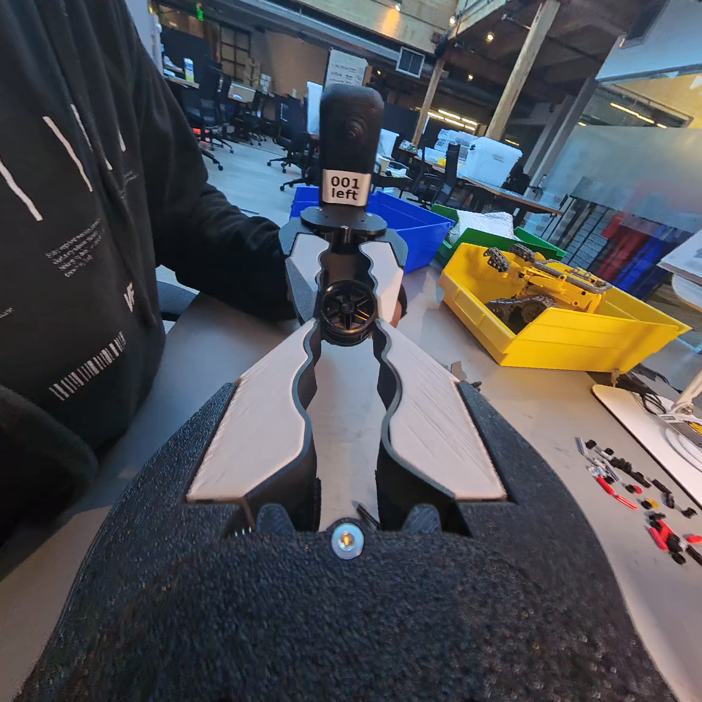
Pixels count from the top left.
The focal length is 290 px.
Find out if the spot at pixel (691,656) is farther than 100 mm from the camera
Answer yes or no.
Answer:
yes
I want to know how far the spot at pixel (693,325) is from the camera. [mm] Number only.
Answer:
3787
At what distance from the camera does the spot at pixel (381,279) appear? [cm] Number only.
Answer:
18.5
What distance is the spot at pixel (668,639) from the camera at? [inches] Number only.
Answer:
7.6
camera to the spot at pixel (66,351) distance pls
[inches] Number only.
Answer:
6.0
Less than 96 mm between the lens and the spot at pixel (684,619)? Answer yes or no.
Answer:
no
